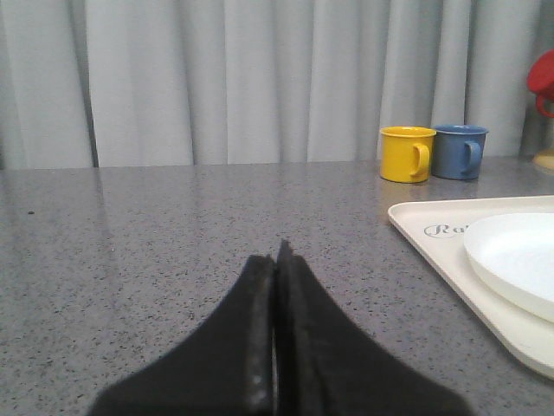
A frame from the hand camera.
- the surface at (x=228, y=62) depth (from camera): 25.7 inches
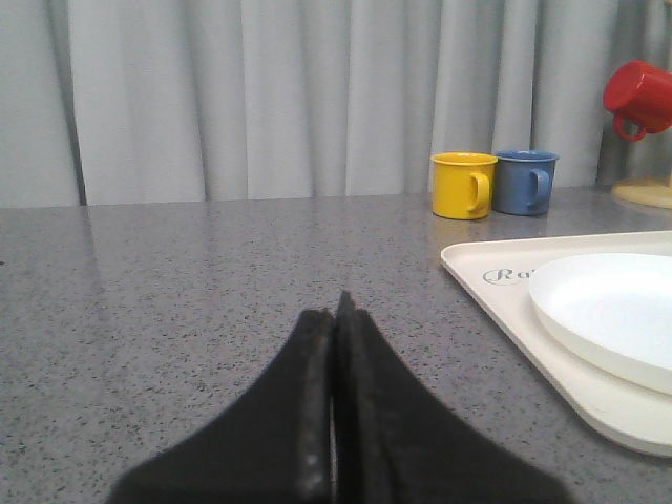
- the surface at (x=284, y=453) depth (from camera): 2.5 inches
